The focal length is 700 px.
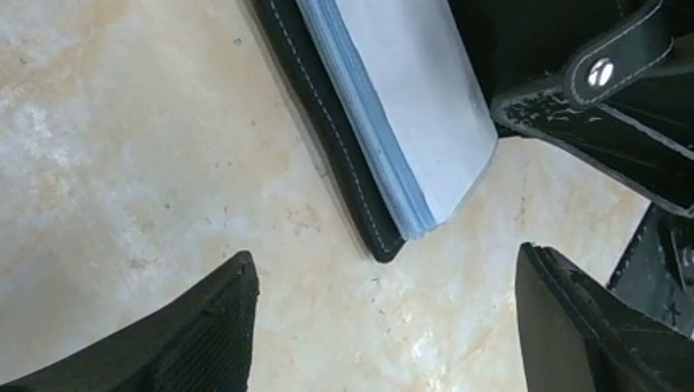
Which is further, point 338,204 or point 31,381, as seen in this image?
point 338,204

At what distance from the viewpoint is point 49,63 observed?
0.16m

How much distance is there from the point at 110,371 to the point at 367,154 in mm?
151

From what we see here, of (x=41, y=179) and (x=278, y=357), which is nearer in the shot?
(x=41, y=179)

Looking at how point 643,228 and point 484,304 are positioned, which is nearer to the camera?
point 484,304

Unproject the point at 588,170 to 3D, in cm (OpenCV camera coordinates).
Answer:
(13.3, -1.4, 37.5)

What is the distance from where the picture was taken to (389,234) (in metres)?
0.24

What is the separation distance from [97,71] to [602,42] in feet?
0.48

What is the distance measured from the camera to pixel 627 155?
0.801 ft

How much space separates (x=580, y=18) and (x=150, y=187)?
0.505 feet

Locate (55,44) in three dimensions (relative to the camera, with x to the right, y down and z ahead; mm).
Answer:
(-67, -35, 165)

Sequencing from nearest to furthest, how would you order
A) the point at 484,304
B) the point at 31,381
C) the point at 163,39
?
the point at 31,381 → the point at 163,39 → the point at 484,304

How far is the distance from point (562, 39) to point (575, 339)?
0.539 feet

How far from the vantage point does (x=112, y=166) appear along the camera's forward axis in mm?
176

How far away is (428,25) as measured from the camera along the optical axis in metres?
0.24

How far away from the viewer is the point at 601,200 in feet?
1.27

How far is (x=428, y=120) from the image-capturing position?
240 millimetres

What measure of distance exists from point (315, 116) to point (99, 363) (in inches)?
5.50

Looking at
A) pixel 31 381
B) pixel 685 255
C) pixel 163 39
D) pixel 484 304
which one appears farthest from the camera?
pixel 685 255

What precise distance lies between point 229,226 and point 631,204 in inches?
11.93

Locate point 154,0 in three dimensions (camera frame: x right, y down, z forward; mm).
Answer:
(-49, -50, 182)

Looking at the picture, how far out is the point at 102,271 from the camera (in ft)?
0.57

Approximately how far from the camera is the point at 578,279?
5.06 inches
